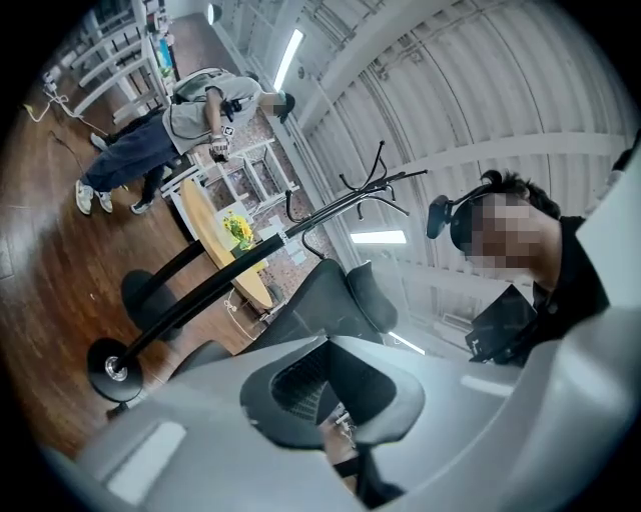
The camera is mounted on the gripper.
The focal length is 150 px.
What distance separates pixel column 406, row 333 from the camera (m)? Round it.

Close to 3.2 m.

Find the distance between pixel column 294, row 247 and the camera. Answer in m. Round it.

It's about 2.7 m away.

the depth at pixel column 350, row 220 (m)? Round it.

It's 2.7 m away.

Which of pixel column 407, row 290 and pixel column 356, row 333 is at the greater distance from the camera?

pixel column 407, row 290

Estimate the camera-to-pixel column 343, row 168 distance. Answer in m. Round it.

It's about 2.2 m away.

